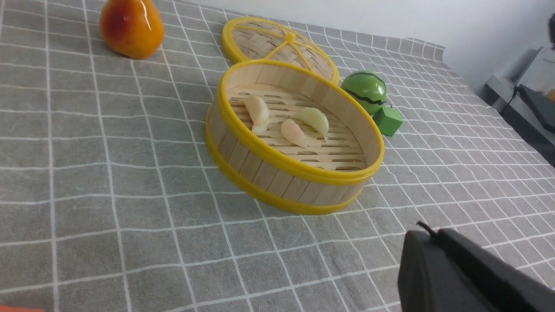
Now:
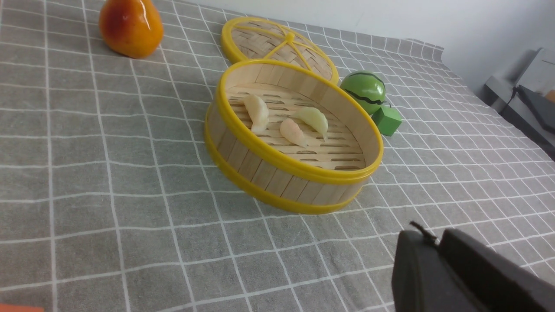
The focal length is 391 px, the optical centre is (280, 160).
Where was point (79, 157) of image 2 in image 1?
[80, 158]
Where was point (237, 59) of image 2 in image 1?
[238, 59]
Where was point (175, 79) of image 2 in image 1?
[176, 80]
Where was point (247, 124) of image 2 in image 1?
[248, 124]
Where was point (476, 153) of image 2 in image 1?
[477, 154]
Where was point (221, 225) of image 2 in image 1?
[222, 226]
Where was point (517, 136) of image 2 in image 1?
[516, 138]
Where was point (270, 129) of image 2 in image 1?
[271, 130]
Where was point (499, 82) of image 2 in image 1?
[500, 81]
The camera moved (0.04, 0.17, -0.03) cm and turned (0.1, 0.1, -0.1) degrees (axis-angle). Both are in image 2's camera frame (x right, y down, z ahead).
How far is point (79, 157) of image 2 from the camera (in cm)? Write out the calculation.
In image 1: (80, 158)
Lens distortion: small
With the camera's turn undone = (80, 158) rotated by (-0.1, -0.1, 0.1) degrees = (79, 158)
Parallax in y = 158 − 157 = 1 px, too small to triangulate
Depth by eye ≈ 38.5 cm
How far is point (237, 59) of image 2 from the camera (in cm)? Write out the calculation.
In image 1: (238, 59)
Lens distortion: small
With the camera's turn undone = (238, 59) rotated by (-0.1, -0.1, 0.1) degrees = (238, 60)
Parallax in x = 238 − 237 = 1 px, too small to triangulate
Depth by eye ≈ 62.5 cm
